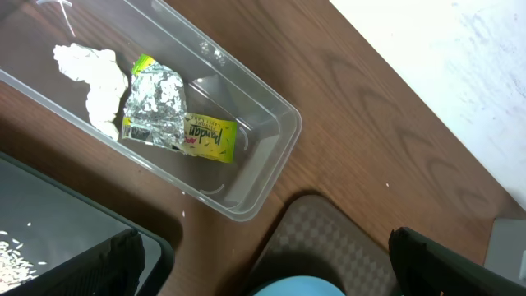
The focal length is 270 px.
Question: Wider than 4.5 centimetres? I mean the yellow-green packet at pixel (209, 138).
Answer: Yes.

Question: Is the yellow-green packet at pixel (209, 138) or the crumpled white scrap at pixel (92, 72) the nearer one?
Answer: The crumpled white scrap.

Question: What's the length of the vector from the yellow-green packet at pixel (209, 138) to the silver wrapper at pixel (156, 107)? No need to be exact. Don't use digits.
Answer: Seven centimetres.

